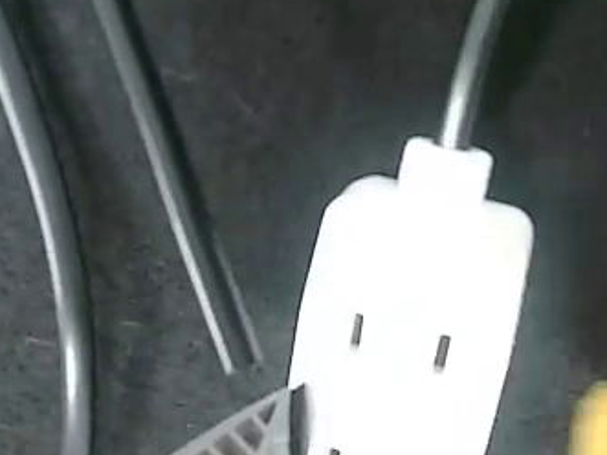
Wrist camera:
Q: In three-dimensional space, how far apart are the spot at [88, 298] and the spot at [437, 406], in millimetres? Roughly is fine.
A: I'd say 61 millimetres.
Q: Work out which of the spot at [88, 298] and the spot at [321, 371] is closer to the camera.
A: The spot at [321, 371].
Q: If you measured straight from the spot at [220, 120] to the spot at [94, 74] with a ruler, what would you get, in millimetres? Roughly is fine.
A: It comes to 20 millimetres.
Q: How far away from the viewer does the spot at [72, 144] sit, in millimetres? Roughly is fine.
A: 131 millimetres.
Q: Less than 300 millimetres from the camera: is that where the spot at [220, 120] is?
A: yes
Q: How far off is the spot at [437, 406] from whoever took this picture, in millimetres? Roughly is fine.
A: About 111 millimetres from the camera.
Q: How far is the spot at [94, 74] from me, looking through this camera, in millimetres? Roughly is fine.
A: Estimated at 127 millimetres.
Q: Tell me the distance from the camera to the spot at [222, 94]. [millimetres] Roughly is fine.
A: Estimated at 126 millimetres.
